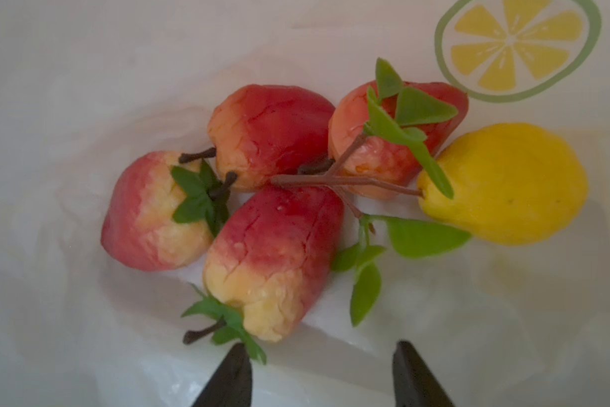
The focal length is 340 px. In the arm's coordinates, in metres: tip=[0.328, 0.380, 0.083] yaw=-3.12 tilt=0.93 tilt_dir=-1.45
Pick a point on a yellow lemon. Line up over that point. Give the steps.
Yellow lemon: at (515, 172)
Spot straight below the gripper: (334, 355)
Offset right in the picture ≈ 0.077 m
Offset up in the picture ≈ 0.062 m
Picture right, in the arm's axes = (cos(yaw), sin(yaw)) = (cos(-3.12), sin(-3.12)) = (-1.000, -0.022)
Picture up, in the arm's axes = (-sin(yaw), cos(yaw)) = (0.022, -1.000)
Move = offset right × picture right + offset up × picture up = 0.077 × (-1.000, -0.022) + 0.062 × (0.022, -1.000) = (-0.076, -0.064) m
Goal = tip + move = (0.328, 0.380) + (-0.076, -0.064) = (0.252, 0.316) m
Length of the move = √((-0.076)² + (-0.064)²) = 0.099 m
Lined up already (within 0.02 m)? 0.099 ≥ 0.02, so no
